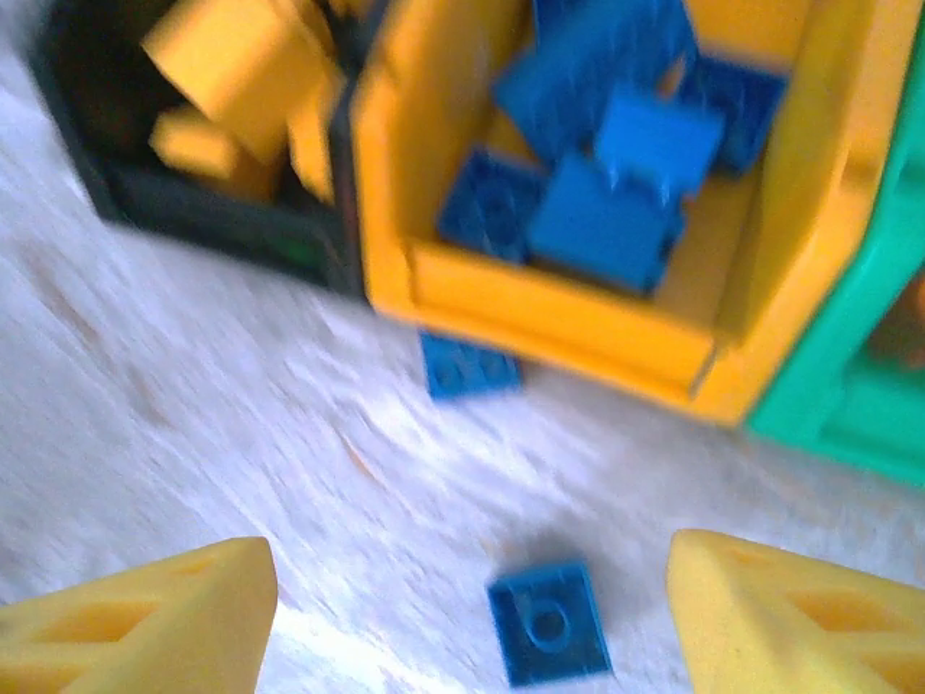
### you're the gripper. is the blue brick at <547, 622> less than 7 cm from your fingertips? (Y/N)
N

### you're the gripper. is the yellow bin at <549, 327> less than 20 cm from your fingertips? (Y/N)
Y

